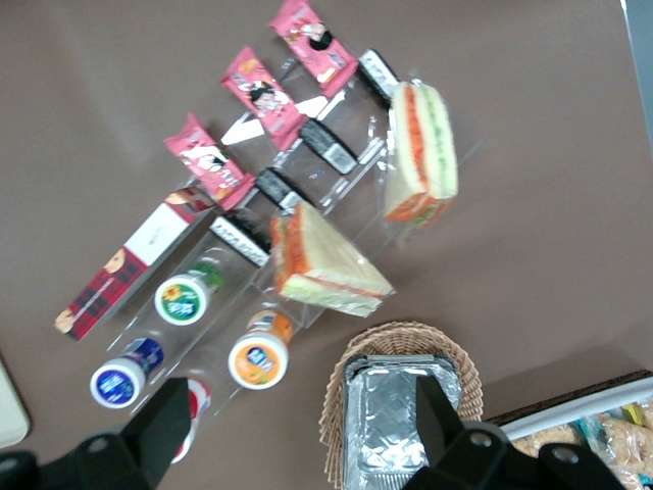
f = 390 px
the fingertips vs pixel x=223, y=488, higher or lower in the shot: higher
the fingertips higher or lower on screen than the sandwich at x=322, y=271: lower
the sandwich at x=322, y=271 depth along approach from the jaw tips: 0.185m
